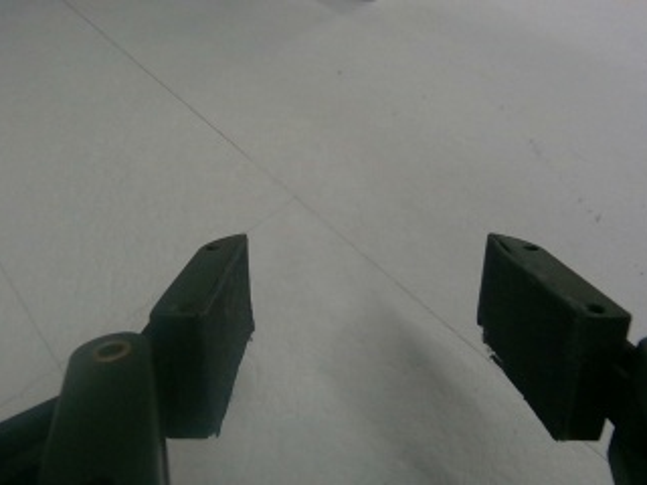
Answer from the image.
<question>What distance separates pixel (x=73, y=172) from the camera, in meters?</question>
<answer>About 0.174 m.</answer>
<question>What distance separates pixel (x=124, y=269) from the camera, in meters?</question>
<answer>About 0.149 m.</answer>
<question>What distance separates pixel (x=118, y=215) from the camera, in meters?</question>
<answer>About 0.162 m.</answer>
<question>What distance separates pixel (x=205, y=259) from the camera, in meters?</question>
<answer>About 0.088 m.</answer>
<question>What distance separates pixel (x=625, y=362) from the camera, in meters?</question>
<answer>About 0.068 m.</answer>
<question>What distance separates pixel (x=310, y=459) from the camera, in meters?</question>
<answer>About 0.117 m.</answer>
